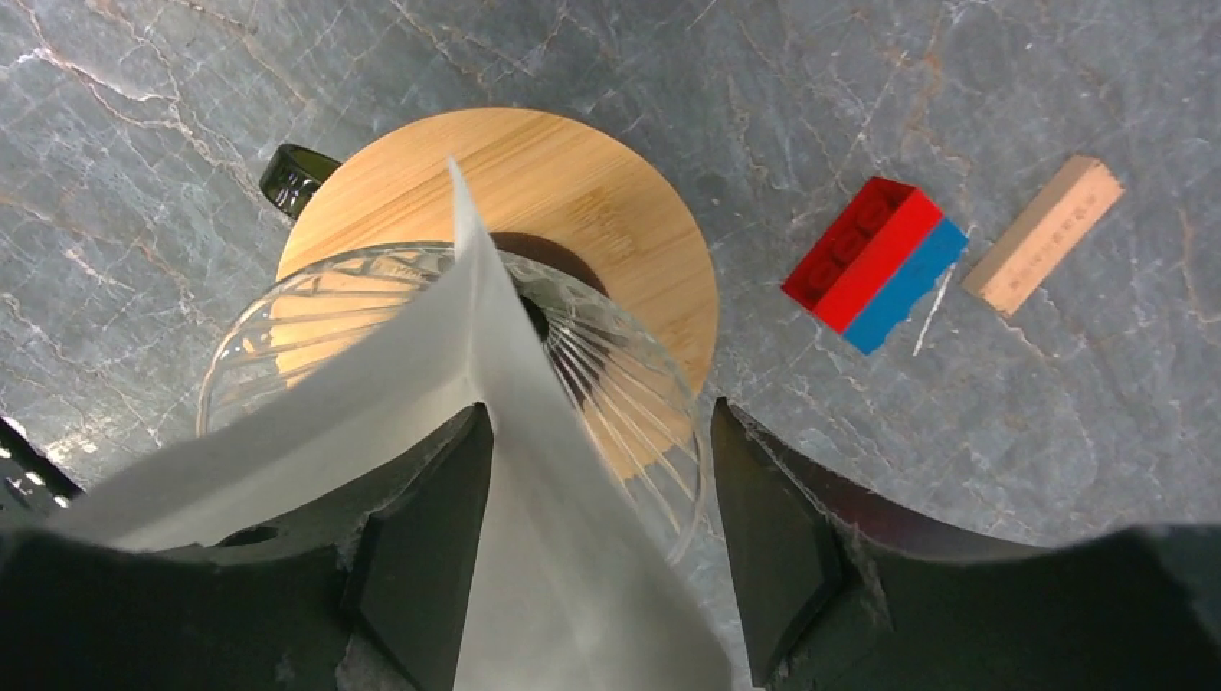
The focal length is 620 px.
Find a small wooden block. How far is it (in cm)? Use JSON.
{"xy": [1043, 233], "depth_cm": 28.4}
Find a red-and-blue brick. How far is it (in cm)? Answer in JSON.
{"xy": [873, 262], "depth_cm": 25.4}
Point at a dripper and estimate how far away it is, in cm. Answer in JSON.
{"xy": [628, 380], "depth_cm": 17.3}
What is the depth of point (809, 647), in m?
0.080
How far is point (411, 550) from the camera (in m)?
0.089
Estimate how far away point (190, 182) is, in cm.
22.6
